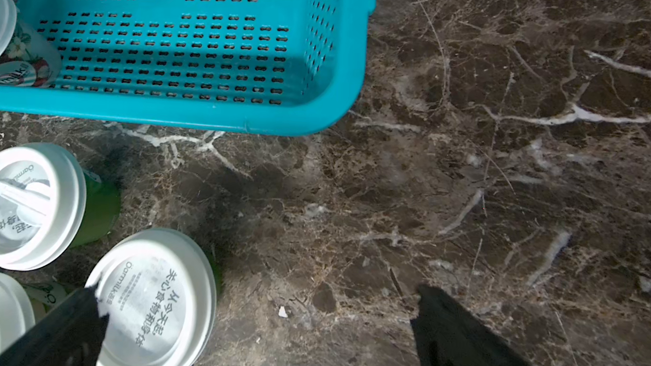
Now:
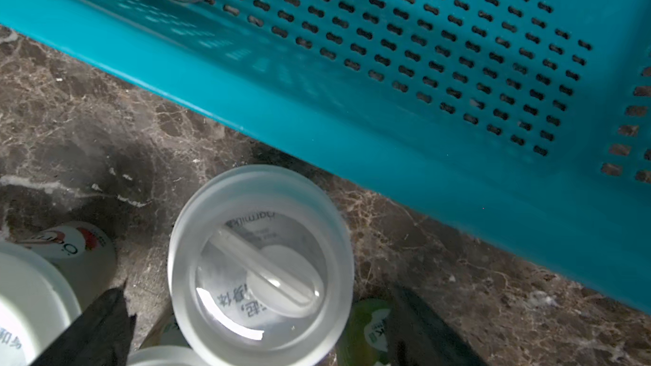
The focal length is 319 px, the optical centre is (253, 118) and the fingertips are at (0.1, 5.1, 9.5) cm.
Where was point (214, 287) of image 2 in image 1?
out of view
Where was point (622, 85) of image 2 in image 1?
[305, 41]
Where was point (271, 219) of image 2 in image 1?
[31, 171]
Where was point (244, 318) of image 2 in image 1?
[14, 233]
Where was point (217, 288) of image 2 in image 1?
out of view
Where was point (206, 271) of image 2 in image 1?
out of view
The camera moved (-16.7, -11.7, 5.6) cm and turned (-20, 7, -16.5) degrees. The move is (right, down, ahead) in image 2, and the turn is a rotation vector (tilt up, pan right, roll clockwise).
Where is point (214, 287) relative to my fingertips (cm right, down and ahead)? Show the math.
In image 1: out of view, so can't triangulate
Depth by eye: about 11.8 cm
Right of the camera: about -1.5 cm
Down from the camera: about 5.8 cm
Offset = (right, down, depth) - fingertips = (-1.5, 5.8, 11.8) - (0.1, 5.1, 9.5) = (-1.6, 0.7, 2.3) cm
Between the fingers? no
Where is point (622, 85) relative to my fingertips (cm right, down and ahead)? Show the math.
In image 1: (305, 41)
Lens distortion: small
Corrected for the turn = (305, 41) rotated by (20, -7, 16.5) degrees = (310, -73)
Shift in x = 310 - 622 = -312 px
Pixels from centre = 310 - 253 = 57 px
Depth = (focal length * move right - pixels from centre * move ahead) / shift = (319 * (-16.7) - 57 * 5.6) / (-312) = (-5327.3 - 319.2) / (-312) = -5646.5 / (-312) = 18.1 cm
Right of the camera: about 21.1 cm
Down from the camera: about -1.8 cm
Offset = (right, down, depth) - fingertips = (21.1, -1.8, 18.1) - (0.1, 5.1, 9.5) = (21.0, -6.9, 8.6) cm
Between the fingers? no
